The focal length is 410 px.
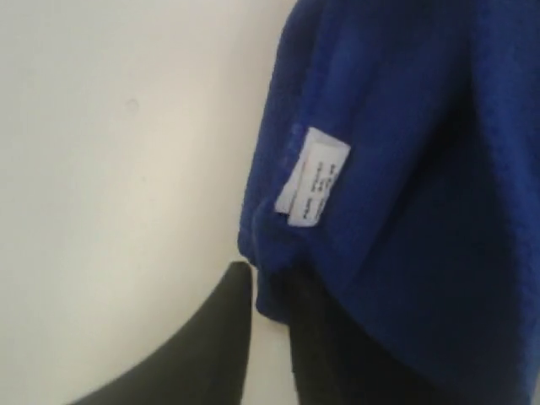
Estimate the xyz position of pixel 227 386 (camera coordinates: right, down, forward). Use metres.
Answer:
(-0.007, 0.033, 0.068)

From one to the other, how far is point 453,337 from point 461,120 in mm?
59

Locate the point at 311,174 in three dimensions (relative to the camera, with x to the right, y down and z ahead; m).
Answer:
(0.011, -0.003, 0.109)

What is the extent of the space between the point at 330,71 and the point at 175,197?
3.17 inches

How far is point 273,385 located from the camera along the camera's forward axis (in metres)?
0.141

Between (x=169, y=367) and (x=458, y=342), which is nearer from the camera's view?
(x=169, y=367)

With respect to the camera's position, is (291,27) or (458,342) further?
(291,27)

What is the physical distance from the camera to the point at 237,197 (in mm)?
153

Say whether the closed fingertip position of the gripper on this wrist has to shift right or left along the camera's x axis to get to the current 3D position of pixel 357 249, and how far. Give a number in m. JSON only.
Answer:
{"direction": "right", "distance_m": 0.026}

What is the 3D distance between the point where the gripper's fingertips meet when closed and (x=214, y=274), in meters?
0.036

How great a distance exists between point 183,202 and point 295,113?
68 mm

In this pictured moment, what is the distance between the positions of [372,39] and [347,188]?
40 millimetres

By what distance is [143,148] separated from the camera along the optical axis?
16.4 centimetres

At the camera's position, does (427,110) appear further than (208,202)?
No

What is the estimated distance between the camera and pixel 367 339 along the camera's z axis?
7.9 centimetres

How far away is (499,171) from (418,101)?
1.05 inches

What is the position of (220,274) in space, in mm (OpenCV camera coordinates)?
(-17, 32, 151)

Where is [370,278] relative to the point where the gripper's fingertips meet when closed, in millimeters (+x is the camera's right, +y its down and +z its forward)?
(31, -4, 4)

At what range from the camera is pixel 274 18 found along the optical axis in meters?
0.159

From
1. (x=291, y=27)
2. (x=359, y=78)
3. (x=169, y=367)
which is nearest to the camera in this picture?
(x=169, y=367)

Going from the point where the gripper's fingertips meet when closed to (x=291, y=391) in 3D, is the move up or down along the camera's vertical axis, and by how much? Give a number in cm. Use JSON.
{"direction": "down", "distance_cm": 3.7}

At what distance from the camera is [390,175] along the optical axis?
4.50 inches

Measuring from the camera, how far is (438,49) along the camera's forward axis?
10.8 centimetres

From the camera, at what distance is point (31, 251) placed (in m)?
0.169

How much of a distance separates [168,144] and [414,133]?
93 mm

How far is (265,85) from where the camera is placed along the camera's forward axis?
15.7cm

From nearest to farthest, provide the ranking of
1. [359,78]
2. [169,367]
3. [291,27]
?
[169,367], [359,78], [291,27]
